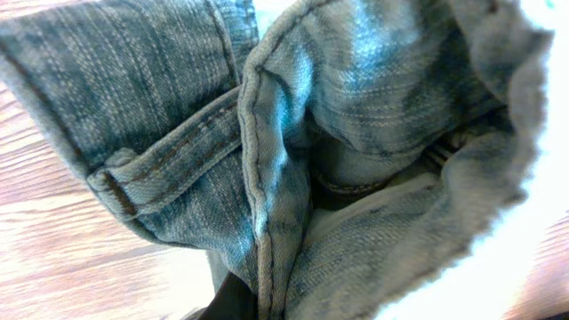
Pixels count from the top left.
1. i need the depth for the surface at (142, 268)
0.279 metres.
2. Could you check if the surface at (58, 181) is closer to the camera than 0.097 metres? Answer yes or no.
No.
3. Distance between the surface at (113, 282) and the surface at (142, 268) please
0.032 metres.
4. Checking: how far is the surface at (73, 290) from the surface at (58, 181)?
0.116 metres.
